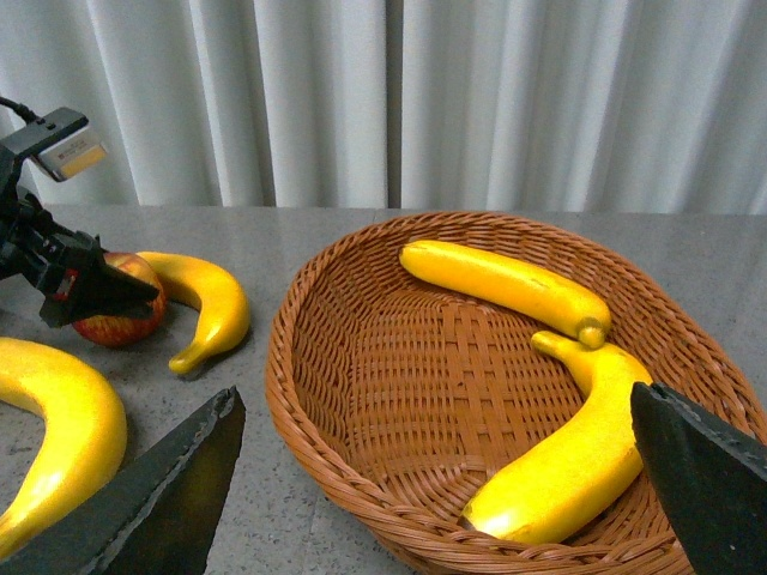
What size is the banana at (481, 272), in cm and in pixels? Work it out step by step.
True size ~ 17.6 cm
Edge pixels: (407, 243), (611, 325)
Apparent size = sqrt((611 - 407)**2 + (325 - 243)**2) = 220 px
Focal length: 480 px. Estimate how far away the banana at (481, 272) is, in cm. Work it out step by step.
Distance = focal length * true size / apparent size = 480 * 17.6 / 220 = 38.4 cm
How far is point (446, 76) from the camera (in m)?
0.586
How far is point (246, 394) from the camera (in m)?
0.331
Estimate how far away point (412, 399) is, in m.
0.315
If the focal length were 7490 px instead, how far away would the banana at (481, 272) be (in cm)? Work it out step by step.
Distance = focal length * true size / apparent size = 7490 * 17.6 / 220 = 599.2 cm
